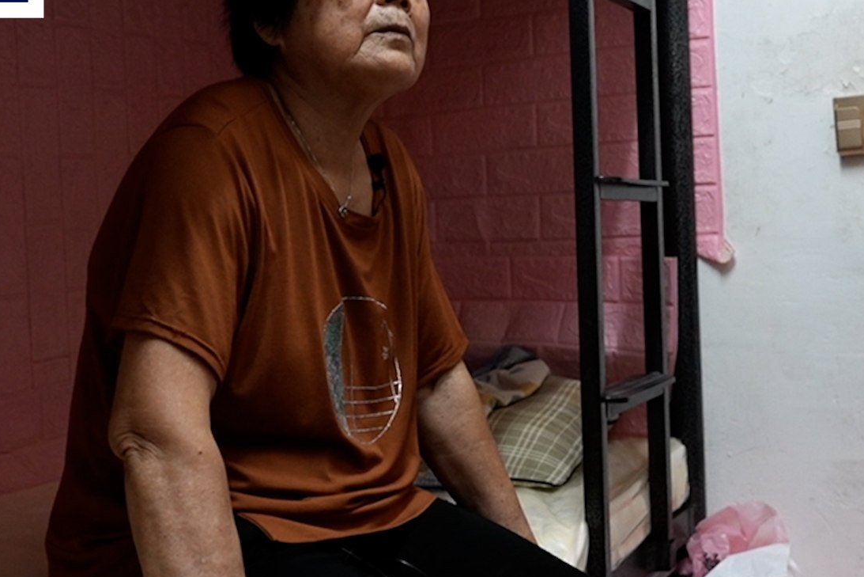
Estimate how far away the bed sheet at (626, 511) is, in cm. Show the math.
Endpoints: (534, 536), (687, 458)
Actual size ~ 33.2 cm
Size in the image = sqrt((687 - 534)**2 + (536 - 458)**2) = 172 px
Focal length ~ 1050 px
Depth = focal length * actual size / size in the image = 1050 * 33.2 / 172 = 202.7 cm
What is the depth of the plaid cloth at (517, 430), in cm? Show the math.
Endpoints: (423, 466), (580, 465)
Actual size ~ 31.6 cm
Size in the image = sqrt((580 - 423)**2 + (466 - 465)**2) = 157 px
Depth = focal length * actual size / size in the image = 1050 * 31.6 / 157 = 211.3 cm
